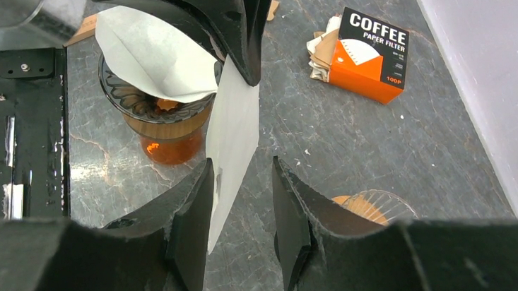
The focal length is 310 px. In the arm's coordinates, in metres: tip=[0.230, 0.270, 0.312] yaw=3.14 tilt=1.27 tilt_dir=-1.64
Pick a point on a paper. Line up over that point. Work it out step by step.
Paper: at (156, 58)
Going straight down, the gripper lands at: (231, 179)
Gap right in the picture ~ -0.063 m
Gap up in the picture ~ 0.139 m
Picture right, in the arm's axes = (cos(yaw), sin(yaw)) = (cos(3.14), sin(3.14)) = (-1.000, 0.002)
Picture up, in the arm's axes = (-sin(yaw), cos(yaw)) = (-0.002, -1.000)
Move = gap right * picture right + gap up * picture up = -0.063 * (-1.000, 0.002) + 0.139 * (-0.002, -1.000) = (0.063, -0.139) m
Target = tip + move = (0.230, 0.270) + (0.063, -0.139) = (0.293, 0.131) m
Length of the move = sqrt(0.063**2 + (-0.139)**2) = 0.153 m
Lined up before the move (within 0.02 m)? 0.153 >= 0.02, so no
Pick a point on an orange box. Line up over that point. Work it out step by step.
Orange box: at (367, 71)
Going straight down, the gripper lands at: (231, 179)
Gap right in the picture ~ 0.258 m
Gap up in the picture ~ 0.236 m
Picture right, in the arm's axes = (cos(yaw), sin(yaw)) = (cos(3.14), sin(3.14)) = (-1.000, 0.002)
Picture up, in the arm's axes = (-sin(yaw), cos(yaw)) = (-0.002, -1.000)
Move = gap right * picture right + gap up * picture up = 0.258 * (-1.000, 0.002) + 0.236 * (-0.002, -1.000) = (-0.258, -0.235) m
Target = tip + move = (0.230, 0.270) + (-0.258, -0.235) = (-0.028, 0.035) m
Length of the move = sqrt((-0.258)**2 + (-0.235)**2) = 0.349 m
Lined up before the move (within 0.02 m)? 0.349 >= 0.02, so no
